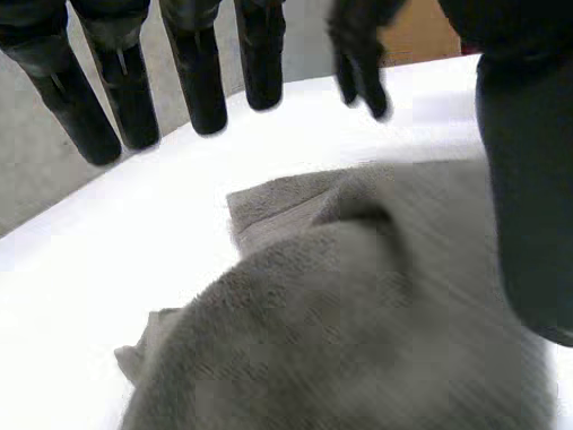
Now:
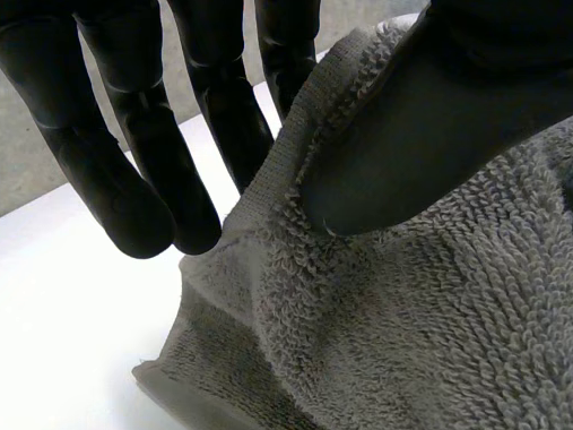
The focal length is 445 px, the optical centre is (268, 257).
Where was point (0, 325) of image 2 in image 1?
out of view
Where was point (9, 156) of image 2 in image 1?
out of view
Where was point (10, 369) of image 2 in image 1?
out of view
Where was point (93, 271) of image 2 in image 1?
out of view
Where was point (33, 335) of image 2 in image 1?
out of view
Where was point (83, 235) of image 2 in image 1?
out of view
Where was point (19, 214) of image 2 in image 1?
out of view
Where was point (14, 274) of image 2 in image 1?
out of view
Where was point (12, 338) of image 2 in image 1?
out of view
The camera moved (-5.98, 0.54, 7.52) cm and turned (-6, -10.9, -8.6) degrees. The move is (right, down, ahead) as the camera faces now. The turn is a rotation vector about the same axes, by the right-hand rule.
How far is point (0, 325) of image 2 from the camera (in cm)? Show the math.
Match in image 1: out of view, so can't triangulate
Depth: about 36.8 cm
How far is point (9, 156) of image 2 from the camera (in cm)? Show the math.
Match in image 1: out of view, so can't triangulate
Depth: about 60.7 cm
